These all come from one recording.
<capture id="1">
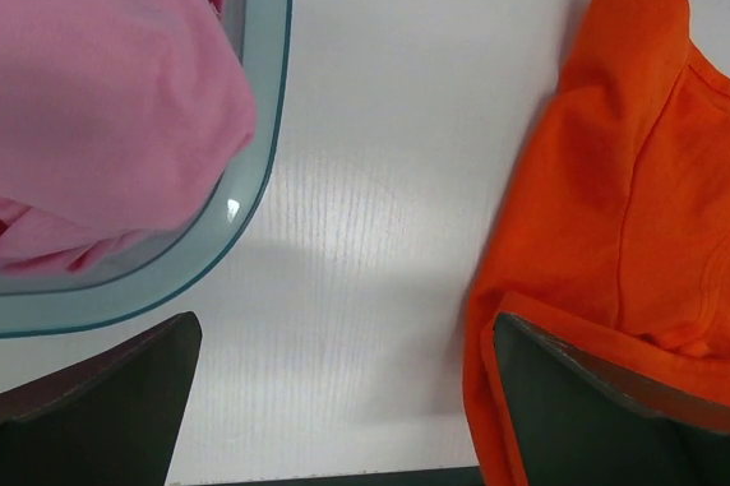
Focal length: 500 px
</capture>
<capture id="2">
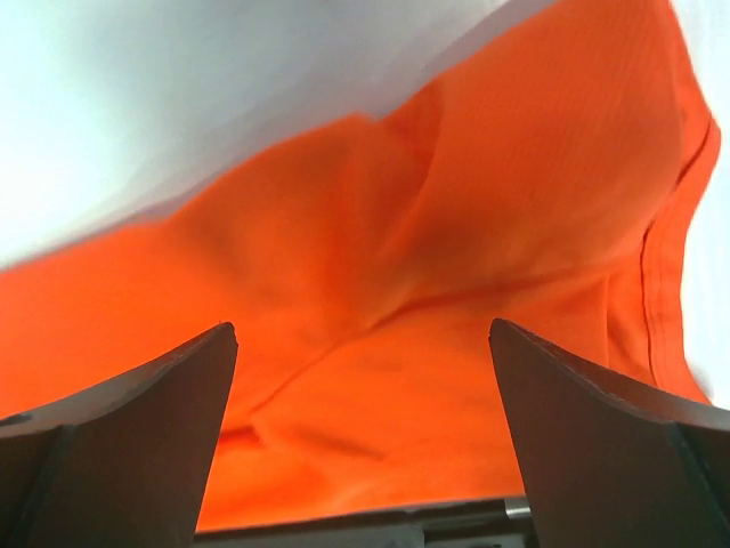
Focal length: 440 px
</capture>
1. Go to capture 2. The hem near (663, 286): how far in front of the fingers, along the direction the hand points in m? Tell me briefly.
About 0.022 m.
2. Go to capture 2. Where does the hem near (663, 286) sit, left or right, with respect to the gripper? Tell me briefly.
Right, no doubt.
